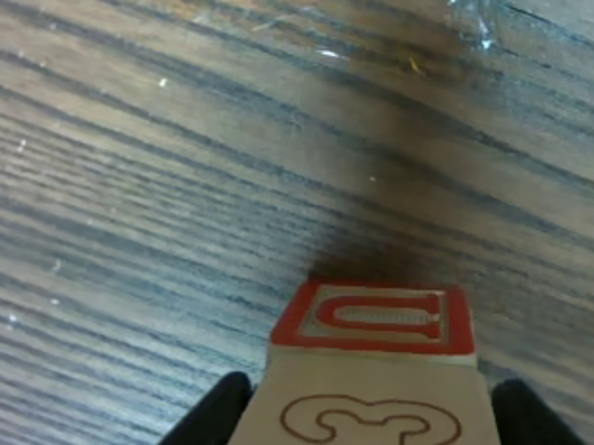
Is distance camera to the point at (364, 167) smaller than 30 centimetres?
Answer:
yes
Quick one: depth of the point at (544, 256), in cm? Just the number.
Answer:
11.0
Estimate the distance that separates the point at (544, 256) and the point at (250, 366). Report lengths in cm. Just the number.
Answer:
5.9
